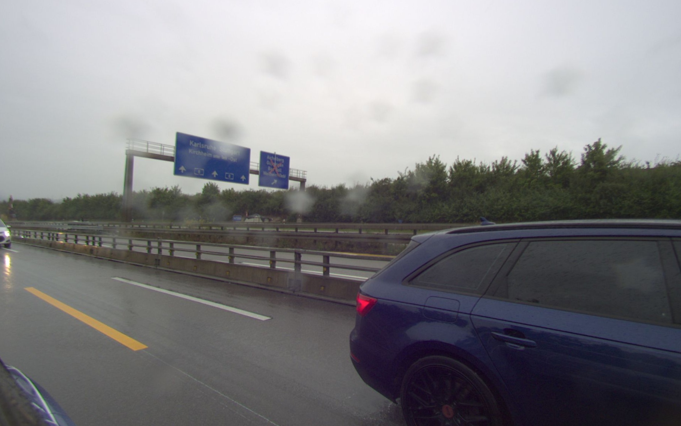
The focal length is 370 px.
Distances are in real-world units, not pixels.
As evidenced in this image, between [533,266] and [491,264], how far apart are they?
25 centimetres

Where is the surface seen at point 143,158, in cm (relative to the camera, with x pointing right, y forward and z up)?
(-1868, 3518, 503)

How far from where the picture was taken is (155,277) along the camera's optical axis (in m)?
10.5

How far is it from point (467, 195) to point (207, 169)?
27.8 metres

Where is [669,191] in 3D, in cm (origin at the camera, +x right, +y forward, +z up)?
(2458, 2820, 159)

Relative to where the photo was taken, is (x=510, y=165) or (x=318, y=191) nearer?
(x=510, y=165)

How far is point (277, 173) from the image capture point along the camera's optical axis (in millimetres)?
47767

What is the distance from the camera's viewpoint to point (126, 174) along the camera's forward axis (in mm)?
34491

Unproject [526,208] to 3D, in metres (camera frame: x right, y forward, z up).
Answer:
(16.90, 34.16, 0.41)

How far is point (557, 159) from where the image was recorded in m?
35.3

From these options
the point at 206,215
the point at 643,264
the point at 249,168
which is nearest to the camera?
the point at 643,264

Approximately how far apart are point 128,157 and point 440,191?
104 ft

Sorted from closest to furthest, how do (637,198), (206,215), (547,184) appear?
(637,198)
(547,184)
(206,215)

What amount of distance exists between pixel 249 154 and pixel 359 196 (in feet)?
48.6

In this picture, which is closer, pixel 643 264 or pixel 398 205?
pixel 643 264

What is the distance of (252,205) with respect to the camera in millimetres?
63704

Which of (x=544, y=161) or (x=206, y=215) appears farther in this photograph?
(x=206, y=215)

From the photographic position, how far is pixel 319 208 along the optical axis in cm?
5063

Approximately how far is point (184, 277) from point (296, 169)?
4000cm

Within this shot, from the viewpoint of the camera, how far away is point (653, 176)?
2949 cm

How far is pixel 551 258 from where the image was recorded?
2.18m

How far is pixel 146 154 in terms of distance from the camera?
35354 millimetres

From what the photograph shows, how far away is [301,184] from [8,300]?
44.9 meters
